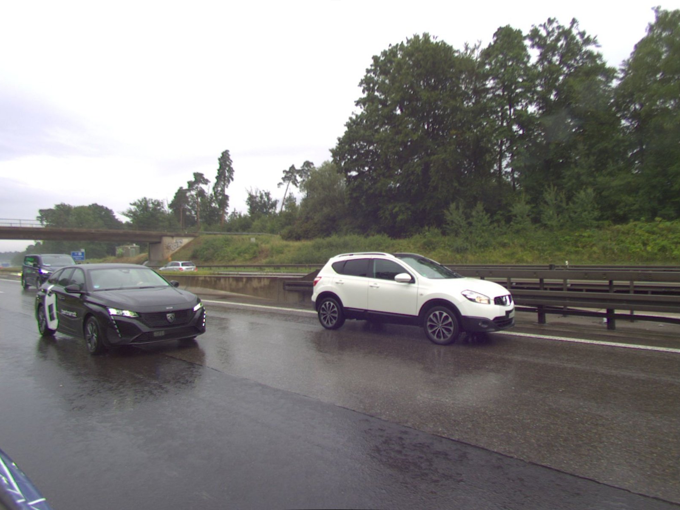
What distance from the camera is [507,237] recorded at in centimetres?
3713

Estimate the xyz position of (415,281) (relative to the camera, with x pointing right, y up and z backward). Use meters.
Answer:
(1.40, -0.48, -7.89)

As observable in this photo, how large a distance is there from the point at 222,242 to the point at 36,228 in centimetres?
2587

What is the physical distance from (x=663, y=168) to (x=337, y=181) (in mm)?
39878

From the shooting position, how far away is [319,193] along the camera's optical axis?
6399 centimetres

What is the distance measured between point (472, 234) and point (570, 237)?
8468mm

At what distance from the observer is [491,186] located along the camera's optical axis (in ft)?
161

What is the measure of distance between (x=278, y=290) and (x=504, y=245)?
2759 cm

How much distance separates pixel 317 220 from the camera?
6301 centimetres

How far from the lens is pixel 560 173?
4523 centimetres

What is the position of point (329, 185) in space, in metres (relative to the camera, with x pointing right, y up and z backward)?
(-1.59, 10.50, -65.63)

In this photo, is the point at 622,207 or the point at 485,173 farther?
the point at 485,173

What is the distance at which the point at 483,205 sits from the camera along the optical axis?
47.0 metres

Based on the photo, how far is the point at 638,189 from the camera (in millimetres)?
39678

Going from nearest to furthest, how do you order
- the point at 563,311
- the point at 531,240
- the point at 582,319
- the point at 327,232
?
1. the point at 563,311
2. the point at 582,319
3. the point at 531,240
4. the point at 327,232

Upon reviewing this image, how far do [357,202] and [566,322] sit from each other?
1929 inches

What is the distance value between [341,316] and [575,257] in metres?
29.2

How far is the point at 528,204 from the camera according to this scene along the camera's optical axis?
4418 cm

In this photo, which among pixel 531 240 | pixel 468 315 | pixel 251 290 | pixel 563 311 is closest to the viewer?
pixel 468 315

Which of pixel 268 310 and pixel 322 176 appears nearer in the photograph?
pixel 268 310

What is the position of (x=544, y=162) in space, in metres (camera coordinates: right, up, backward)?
(22.73, 9.96, -47.22)

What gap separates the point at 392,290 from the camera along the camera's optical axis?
7954 millimetres

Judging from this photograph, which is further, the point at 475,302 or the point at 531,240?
the point at 531,240
